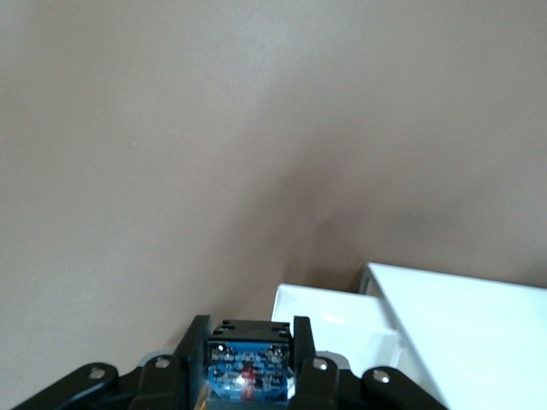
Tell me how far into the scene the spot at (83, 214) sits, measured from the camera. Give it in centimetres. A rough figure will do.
44 centimetres
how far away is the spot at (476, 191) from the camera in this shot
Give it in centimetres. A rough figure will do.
44 centimetres
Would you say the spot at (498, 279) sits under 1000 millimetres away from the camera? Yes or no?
yes
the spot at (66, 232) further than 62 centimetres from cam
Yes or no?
no
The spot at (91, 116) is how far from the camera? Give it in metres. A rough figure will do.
0.41 metres
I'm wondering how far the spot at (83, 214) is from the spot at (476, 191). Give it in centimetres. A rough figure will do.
50 centimetres
